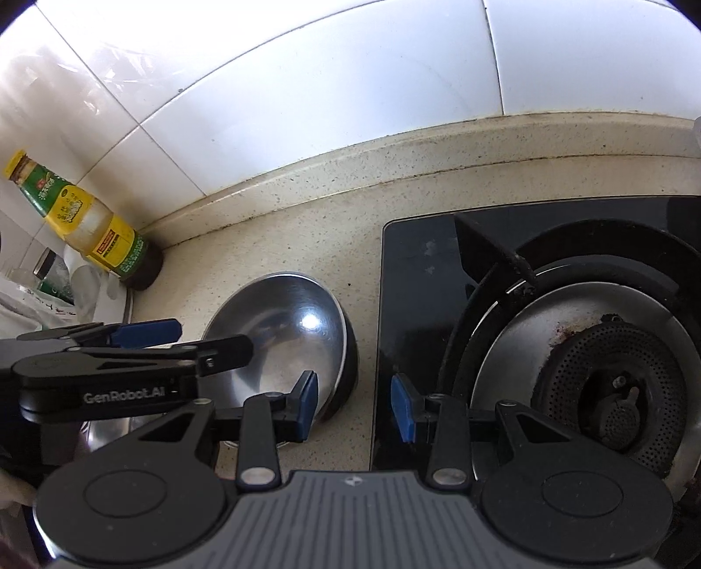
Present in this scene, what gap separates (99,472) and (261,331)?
157 mm

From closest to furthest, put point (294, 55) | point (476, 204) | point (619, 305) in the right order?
point (619, 305), point (294, 55), point (476, 204)

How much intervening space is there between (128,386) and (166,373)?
1.8 centimetres

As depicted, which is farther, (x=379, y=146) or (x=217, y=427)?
(x=379, y=146)

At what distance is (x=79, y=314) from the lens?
0.32 m

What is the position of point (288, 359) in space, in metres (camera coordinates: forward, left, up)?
(0.196, 0.039, -0.037)

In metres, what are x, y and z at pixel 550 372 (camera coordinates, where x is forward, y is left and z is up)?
(0.145, -0.104, -0.038)

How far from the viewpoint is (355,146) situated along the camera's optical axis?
277mm

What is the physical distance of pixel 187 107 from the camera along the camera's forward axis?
0.23m

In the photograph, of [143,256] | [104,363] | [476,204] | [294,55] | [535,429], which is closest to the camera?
[535,429]

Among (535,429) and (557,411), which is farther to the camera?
(557,411)

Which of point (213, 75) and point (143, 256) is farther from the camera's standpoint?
point (143, 256)

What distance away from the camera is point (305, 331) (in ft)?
0.65

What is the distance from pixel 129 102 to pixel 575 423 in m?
0.43

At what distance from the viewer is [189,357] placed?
0.449 feet

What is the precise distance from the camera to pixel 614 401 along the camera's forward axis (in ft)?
0.41

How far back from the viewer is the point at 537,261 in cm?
16.5

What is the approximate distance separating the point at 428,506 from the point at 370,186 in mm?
297

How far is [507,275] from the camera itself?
0.16m

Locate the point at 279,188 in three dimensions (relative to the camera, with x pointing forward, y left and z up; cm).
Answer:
(31.4, 7.4, 11.4)

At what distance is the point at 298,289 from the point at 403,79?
7.35 inches

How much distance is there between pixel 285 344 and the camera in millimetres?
199

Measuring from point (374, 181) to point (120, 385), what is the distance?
0.27 meters
